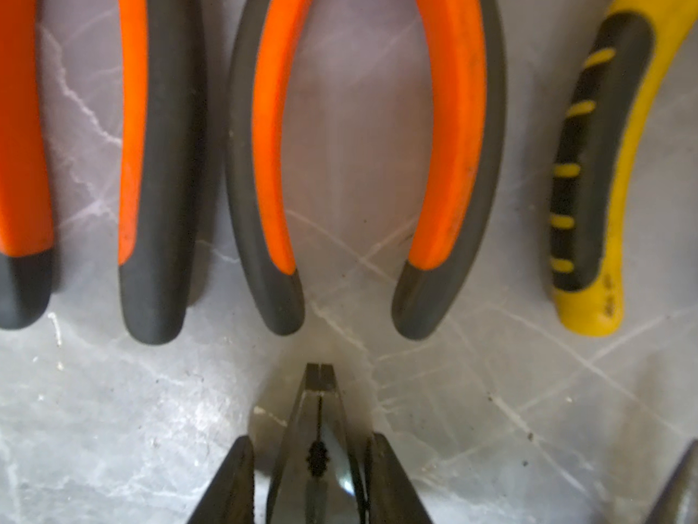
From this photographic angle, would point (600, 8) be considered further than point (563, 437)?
No

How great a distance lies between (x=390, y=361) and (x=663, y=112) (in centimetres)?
7.5

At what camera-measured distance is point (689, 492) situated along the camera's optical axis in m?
0.085

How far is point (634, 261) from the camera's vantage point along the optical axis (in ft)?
0.296

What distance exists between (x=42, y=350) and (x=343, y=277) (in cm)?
7.7

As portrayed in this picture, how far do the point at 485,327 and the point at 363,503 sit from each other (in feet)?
0.153

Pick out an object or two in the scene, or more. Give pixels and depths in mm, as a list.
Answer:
- yellow-and-black pliers (315,484): 79 mm

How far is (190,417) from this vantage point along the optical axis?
0.295ft

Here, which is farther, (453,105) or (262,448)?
(262,448)

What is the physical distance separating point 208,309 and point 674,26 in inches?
4.02

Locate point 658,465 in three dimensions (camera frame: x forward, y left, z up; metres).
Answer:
(0.102, -0.074, -0.046)

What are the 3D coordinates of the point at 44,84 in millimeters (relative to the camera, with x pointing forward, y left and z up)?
(70, 66, 36)

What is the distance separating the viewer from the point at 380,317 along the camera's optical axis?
0.289 ft

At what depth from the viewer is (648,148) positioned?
85 mm

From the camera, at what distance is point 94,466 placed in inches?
3.56

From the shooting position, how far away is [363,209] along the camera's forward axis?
83mm

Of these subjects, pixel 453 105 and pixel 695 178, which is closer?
pixel 453 105

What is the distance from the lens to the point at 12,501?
0.297 ft
